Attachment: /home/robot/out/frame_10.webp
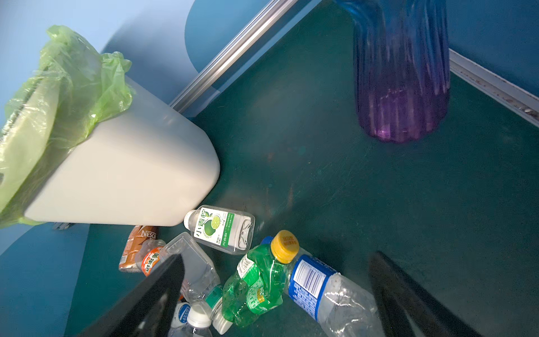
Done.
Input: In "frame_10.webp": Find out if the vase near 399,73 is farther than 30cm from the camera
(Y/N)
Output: N.
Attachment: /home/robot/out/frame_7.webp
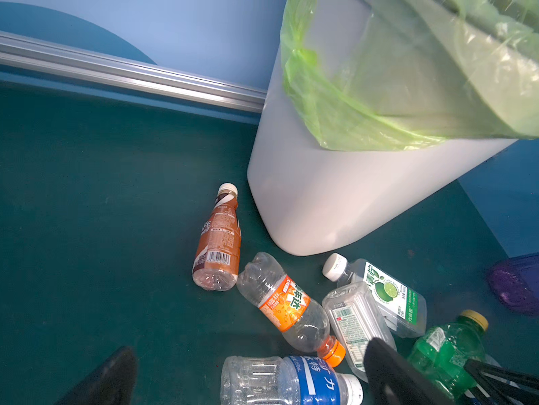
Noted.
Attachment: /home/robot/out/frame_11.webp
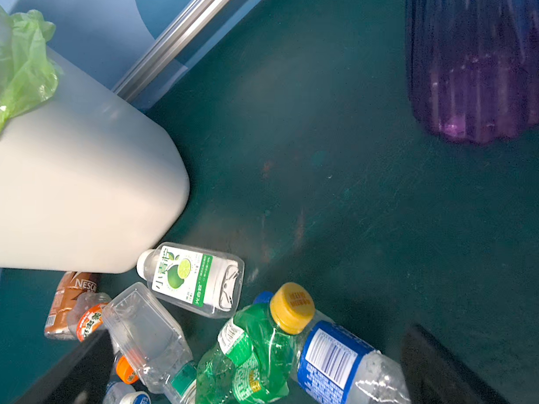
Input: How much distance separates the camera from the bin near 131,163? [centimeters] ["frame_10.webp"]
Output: 28.7
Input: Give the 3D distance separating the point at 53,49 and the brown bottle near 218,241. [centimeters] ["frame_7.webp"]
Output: 36.0
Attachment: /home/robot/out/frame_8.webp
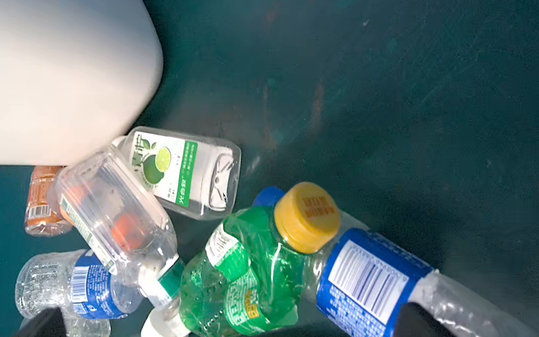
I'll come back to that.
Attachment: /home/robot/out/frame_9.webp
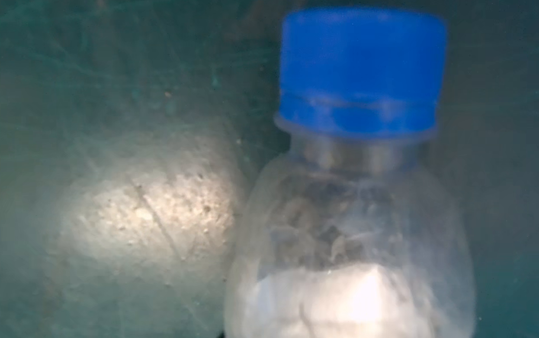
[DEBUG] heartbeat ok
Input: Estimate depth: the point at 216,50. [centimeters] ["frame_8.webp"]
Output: 33.0
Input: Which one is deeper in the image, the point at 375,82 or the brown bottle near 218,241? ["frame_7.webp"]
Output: brown bottle near 218,241
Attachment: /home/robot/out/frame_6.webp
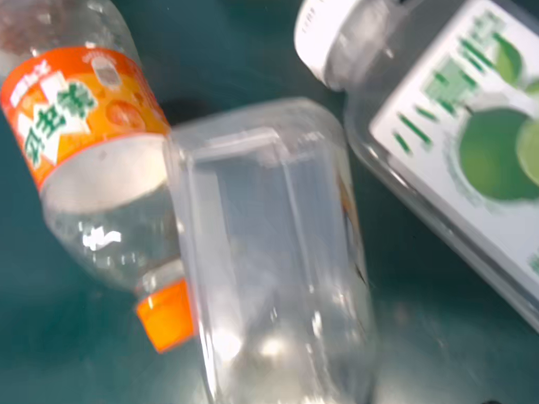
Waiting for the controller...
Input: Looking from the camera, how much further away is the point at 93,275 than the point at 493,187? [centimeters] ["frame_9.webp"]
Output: 2.8
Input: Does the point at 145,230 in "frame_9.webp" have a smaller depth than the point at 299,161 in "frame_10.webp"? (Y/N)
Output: Y.
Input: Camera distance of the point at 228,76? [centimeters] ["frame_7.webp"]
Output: 43.1
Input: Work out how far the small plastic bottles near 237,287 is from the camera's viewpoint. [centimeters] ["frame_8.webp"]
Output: 22.2
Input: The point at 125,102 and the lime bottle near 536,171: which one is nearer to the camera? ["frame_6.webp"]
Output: lime bottle near 536,171
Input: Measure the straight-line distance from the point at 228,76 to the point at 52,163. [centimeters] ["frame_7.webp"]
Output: 31.9
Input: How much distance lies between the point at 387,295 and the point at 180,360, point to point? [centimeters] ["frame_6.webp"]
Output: 11.0
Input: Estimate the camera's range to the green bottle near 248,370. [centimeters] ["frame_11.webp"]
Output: 24.8
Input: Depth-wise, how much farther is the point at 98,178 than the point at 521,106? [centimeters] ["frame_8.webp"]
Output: 6.2
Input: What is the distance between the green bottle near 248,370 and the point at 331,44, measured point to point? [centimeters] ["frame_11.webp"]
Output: 35.8
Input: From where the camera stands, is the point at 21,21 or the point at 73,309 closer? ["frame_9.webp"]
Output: point at 21,21
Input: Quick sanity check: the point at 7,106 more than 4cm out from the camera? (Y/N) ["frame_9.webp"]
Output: Y.
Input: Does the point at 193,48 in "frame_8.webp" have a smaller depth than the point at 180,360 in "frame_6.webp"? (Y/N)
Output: N.
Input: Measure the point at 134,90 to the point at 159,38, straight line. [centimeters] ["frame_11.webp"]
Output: 9.7
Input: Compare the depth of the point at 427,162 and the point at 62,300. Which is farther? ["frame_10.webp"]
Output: point at 62,300
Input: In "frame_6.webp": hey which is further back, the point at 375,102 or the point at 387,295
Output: point at 387,295
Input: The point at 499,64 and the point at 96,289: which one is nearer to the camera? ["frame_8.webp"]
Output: point at 499,64
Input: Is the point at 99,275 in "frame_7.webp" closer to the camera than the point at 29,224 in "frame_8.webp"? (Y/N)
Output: Y.
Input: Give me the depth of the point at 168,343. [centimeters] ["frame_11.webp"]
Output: 32.8
